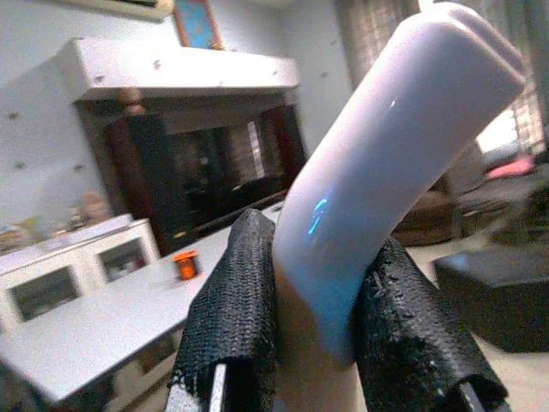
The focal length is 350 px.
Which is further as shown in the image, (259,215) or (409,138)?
(259,215)

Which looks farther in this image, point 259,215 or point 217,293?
point 259,215

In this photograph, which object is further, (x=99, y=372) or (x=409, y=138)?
(x=99, y=372)

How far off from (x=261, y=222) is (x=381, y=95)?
0.040 meters

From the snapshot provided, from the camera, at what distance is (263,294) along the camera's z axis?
6.2cm

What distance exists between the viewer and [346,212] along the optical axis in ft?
0.215

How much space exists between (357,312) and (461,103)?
43 millimetres

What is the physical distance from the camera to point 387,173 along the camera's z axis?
64mm

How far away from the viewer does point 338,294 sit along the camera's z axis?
0.225 ft

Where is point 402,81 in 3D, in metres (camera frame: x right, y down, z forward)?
(0.023, -0.022, 0.063)

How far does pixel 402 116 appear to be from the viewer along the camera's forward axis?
0.062 metres

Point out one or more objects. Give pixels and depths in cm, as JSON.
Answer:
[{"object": "dustpan handle", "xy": [386, 155], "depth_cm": 6.4}]

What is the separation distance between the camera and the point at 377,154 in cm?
6.4

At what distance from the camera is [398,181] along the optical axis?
6.5 centimetres

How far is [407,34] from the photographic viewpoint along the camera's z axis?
0.065 metres

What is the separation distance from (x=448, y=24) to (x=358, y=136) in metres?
0.025

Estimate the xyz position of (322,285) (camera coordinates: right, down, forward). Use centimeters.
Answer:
(0.9, 1.6, 6.8)
